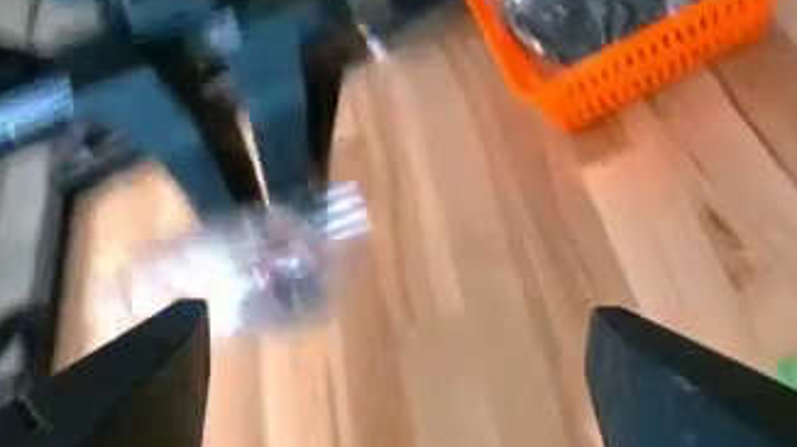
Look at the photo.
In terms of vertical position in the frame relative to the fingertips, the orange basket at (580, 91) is further up.
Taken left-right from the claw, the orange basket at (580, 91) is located 12.9 cm right.
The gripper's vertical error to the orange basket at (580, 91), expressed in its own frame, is 3.1 cm down.
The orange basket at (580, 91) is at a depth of 45.0 cm.
